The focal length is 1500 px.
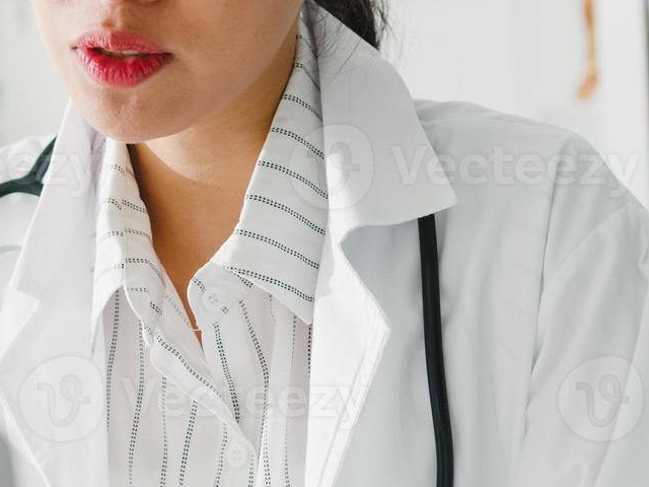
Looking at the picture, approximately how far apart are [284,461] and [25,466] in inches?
9.3

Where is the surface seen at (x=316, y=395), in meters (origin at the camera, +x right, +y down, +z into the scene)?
(-0.01, 0.12, 1.19)

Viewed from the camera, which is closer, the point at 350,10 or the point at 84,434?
the point at 84,434

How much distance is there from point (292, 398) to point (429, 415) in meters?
0.11

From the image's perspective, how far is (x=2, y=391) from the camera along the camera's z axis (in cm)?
128

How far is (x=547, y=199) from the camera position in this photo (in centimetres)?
124

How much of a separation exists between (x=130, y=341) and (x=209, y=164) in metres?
0.17

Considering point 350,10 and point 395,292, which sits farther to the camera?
point 350,10

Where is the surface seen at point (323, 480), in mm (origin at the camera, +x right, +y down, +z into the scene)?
(-1, 181, 1155)

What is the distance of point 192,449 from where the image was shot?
1262 mm

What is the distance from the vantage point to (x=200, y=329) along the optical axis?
1.29 metres

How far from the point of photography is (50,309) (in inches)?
51.3

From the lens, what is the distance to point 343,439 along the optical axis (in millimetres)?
1161

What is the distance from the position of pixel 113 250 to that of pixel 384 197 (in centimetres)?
24

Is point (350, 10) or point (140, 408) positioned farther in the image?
point (350, 10)

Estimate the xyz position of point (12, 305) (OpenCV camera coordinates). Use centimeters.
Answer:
(-27, 5, 131)

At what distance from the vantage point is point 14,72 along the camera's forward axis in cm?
260

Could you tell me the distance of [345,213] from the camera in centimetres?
123

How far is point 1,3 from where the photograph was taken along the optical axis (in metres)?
2.55

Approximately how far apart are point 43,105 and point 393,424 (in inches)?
61.0

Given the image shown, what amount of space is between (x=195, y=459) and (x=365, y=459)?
166 millimetres
